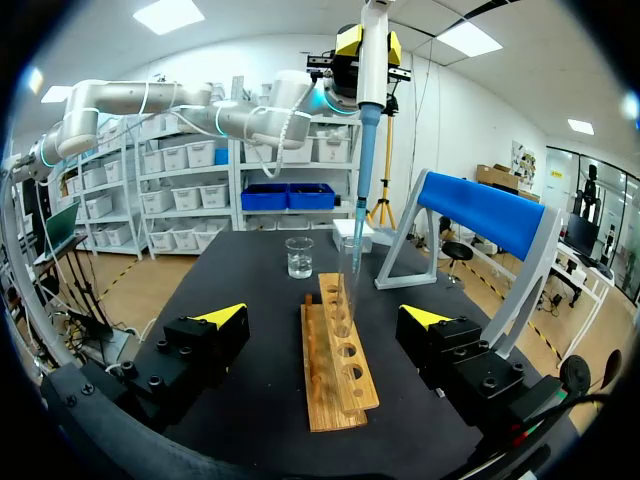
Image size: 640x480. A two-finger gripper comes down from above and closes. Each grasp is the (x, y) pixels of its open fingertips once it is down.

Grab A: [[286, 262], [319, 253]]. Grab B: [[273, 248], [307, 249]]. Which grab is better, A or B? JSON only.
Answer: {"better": "A", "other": "finger_hits_object"}

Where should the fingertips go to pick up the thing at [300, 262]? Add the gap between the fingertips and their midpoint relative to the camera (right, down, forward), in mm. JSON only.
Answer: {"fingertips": [[281, 254], [317, 254]], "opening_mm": 84, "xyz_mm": [-58, 47, 493]}

